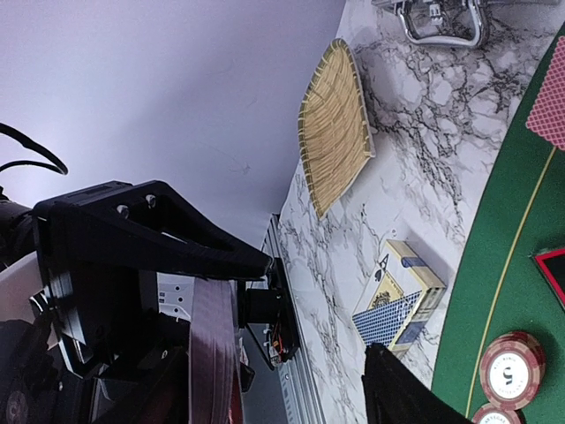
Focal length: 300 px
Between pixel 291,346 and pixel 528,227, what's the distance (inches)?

15.4 inches

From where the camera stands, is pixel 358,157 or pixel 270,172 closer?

Pixel 358,157

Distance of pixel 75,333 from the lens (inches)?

4.4 inches

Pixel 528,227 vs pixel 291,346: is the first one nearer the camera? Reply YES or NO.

YES

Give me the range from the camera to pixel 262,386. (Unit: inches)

22.8 inches

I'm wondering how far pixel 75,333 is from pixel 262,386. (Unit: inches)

22.4 inches

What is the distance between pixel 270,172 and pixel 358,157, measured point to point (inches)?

13.5 inches

